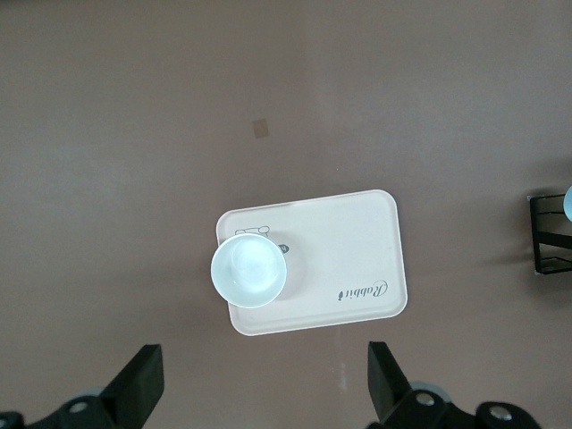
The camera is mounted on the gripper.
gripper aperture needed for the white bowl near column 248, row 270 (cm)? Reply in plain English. 12 cm
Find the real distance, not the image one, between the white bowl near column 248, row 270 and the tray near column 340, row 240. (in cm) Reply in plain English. About 16 cm.
